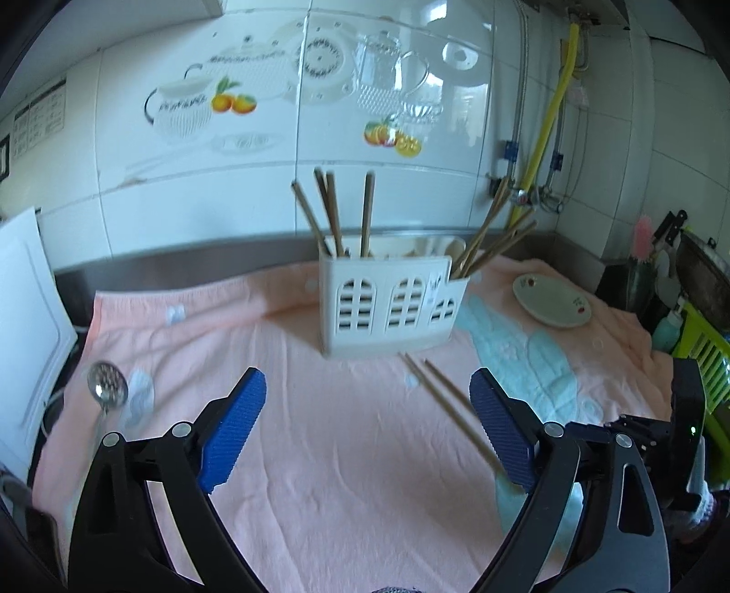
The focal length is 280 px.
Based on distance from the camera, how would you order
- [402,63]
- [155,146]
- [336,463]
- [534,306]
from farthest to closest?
[534,306] > [402,63] > [155,146] > [336,463]

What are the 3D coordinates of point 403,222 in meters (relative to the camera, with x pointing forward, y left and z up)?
(0.473, -0.062, 0.125)

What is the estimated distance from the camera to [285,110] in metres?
0.314

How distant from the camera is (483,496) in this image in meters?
0.204

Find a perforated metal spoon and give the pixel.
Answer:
(106, 383)

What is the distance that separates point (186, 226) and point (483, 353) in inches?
19.05

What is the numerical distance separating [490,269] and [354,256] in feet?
1.100

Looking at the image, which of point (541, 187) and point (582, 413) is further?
point (541, 187)

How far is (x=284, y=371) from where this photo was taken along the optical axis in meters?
0.327

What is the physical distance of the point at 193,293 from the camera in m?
0.371

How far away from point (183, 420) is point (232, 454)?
24.1 cm

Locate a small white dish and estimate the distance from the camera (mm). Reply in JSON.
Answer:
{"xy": [552, 303], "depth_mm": 500}

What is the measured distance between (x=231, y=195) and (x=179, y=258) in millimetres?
123

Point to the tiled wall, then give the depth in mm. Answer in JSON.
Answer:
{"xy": [410, 136], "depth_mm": 392}

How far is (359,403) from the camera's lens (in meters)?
0.299

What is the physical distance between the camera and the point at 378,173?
41.2 cm

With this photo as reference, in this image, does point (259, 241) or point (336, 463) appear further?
point (259, 241)

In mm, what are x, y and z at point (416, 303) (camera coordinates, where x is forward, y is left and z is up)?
(339, -60, -10)

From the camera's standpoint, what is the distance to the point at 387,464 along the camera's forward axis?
238 millimetres

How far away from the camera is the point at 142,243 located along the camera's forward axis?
12.98 inches
